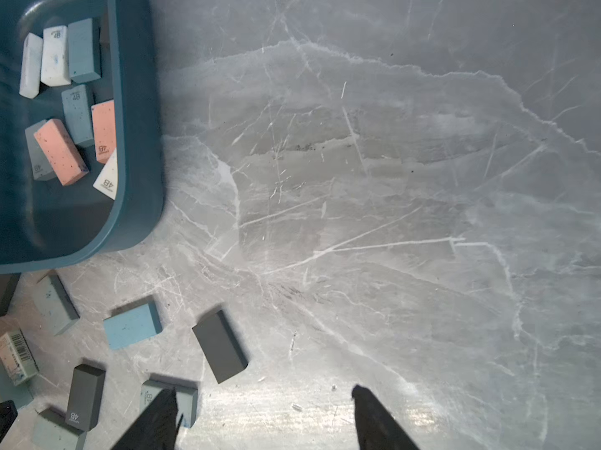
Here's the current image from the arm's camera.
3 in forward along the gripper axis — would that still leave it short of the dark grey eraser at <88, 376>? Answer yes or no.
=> Yes.
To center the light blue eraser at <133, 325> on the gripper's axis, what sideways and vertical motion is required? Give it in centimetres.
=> Left 10.7 cm, down 6.8 cm.
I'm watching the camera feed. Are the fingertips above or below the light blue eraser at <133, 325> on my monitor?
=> Below.
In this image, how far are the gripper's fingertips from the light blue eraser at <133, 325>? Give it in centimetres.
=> 16.9 cm.
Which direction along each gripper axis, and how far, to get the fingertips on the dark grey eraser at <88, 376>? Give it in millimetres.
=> Left 148 mm, down 108 mm, forward 99 mm.
